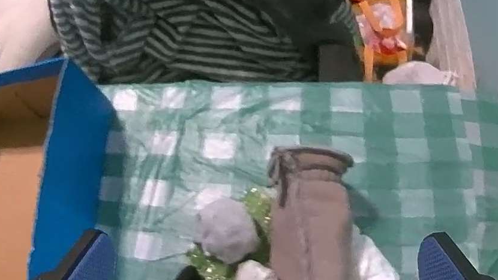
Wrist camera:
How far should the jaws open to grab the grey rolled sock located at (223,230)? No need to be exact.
5 centimetres
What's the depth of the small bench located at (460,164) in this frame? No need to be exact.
36 centimetres
